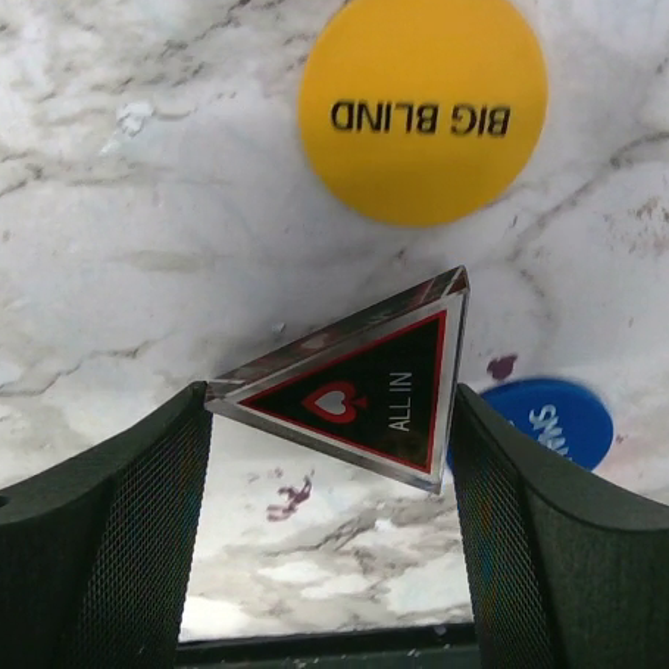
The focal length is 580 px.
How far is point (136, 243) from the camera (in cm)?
13.0
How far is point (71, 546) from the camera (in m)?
0.074
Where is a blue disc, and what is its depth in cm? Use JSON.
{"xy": [559, 412], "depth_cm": 16.2}
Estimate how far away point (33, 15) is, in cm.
10.2
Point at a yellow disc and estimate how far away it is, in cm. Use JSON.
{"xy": [425, 91], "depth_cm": 11.0}
